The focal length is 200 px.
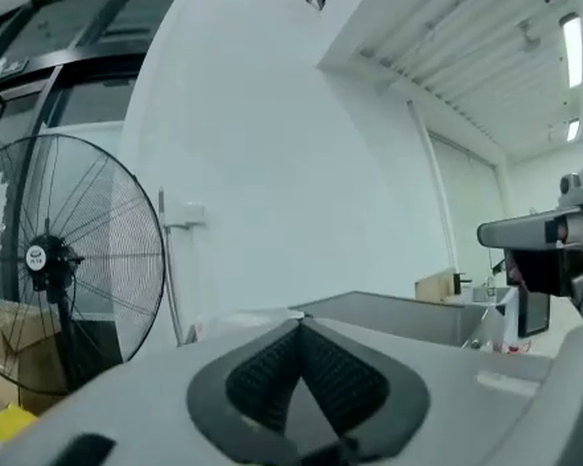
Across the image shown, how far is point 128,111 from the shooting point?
2.351 ft

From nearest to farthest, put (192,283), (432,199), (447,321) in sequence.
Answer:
(447,321) → (192,283) → (432,199)

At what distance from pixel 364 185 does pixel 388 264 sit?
516 millimetres

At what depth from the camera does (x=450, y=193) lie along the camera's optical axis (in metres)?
1.96

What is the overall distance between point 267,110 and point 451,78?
82.27 inches

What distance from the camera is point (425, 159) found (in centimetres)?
153.4

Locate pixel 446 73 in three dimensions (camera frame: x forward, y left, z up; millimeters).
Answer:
(1364, -1579, 1610)

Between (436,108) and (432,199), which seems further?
(436,108)

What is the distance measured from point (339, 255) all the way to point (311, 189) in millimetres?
380

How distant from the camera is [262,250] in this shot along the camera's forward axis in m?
0.90

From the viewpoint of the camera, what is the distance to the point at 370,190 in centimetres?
119.2

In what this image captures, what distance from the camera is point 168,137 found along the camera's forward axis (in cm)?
79.2

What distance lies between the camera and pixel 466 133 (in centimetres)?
205.4

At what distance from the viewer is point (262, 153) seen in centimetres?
95.5

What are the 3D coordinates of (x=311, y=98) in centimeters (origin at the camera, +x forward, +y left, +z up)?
(112.7, -12.8, 86.8)

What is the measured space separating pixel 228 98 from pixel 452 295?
2067 mm

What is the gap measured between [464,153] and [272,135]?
3.23 meters

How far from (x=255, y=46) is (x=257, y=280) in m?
1.49

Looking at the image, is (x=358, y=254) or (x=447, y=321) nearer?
(x=447, y=321)

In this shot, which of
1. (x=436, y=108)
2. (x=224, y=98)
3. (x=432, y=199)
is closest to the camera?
(x=224, y=98)

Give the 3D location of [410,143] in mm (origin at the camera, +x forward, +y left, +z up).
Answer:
(1479, -1030, 770)

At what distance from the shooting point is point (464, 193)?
215.2cm

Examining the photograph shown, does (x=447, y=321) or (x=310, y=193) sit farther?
(x=310, y=193)
